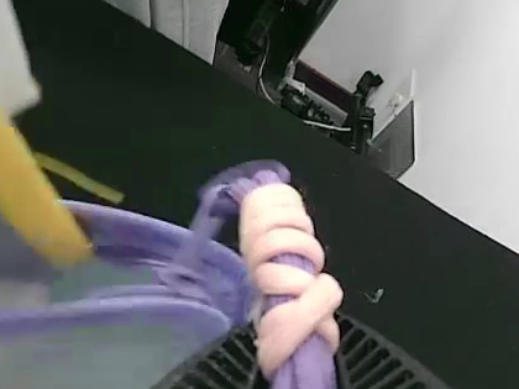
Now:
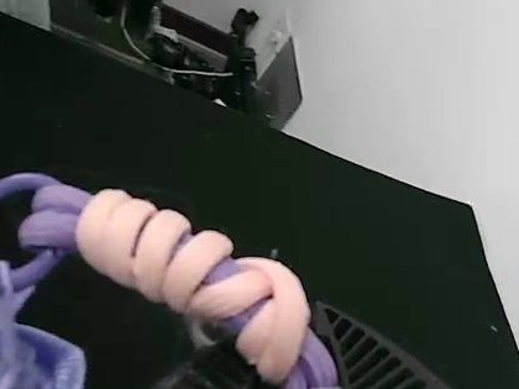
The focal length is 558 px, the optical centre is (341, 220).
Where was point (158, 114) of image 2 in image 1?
[292, 148]
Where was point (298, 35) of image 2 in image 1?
[419, 100]
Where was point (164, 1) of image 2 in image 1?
[300, 57]
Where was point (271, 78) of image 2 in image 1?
[386, 137]
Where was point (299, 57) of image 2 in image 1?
[417, 120]
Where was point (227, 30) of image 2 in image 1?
[352, 89]
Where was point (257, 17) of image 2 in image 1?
[382, 81]
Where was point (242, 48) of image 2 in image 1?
[363, 107]
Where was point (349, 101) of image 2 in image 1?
[460, 167]
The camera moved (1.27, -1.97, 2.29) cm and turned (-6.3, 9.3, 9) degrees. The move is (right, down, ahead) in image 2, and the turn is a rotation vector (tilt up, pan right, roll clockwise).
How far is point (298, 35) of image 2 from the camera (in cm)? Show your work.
Same point in image 1: (419, 100)
Lens distortion: small
Without the rotation = (419, 100) rotated by (6.3, -9.3, -9) degrees = (304, 31)
Disparity in x = 304 - 298 = 6 px, too small to triangulate
Depth: about 148.1 cm
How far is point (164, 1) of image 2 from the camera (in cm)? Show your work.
Same point in image 1: (300, 57)
Lens distortion: small
Without the rotation = (300, 57) rotated by (6.3, -9.3, -9) degrees = (172, -1)
Disparity in x = 172 - 164 = 8 px, too small to triangulate
Depth: about 176.3 cm
